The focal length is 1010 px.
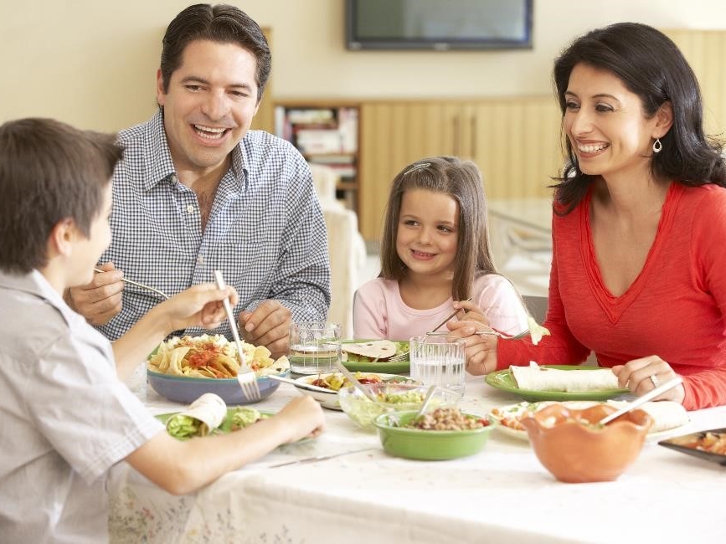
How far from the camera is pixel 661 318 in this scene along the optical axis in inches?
75.7

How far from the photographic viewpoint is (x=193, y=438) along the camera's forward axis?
1357 mm

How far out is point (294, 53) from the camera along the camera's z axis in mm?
8561

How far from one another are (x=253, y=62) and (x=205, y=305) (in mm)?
823

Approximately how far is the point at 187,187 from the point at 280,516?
1.20 meters

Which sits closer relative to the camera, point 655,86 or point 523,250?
point 655,86

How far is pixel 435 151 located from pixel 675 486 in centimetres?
742

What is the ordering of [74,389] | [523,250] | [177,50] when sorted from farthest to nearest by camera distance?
[523,250]
[177,50]
[74,389]

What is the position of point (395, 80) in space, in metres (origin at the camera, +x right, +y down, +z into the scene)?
(0.28, -1.64, 8.67)

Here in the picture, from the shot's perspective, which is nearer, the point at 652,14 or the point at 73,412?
the point at 73,412

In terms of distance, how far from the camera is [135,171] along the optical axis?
230 centimetres

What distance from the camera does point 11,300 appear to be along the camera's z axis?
4.33ft

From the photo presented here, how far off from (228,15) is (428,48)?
6.40 metres

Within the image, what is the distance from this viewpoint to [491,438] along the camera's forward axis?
58.0 inches

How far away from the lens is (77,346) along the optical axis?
1265 millimetres

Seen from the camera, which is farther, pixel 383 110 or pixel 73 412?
pixel 383 110

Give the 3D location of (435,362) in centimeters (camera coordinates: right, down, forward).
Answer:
(12, 15, 169)

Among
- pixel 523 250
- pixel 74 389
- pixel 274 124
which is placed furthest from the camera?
pixel 274 124

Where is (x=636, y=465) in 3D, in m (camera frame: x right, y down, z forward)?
(0.36, 0.26, 1.34)

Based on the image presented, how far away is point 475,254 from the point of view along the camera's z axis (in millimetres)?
2411

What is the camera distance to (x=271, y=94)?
8.48 m

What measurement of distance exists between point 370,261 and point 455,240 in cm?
582

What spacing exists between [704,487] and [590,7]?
7980mm
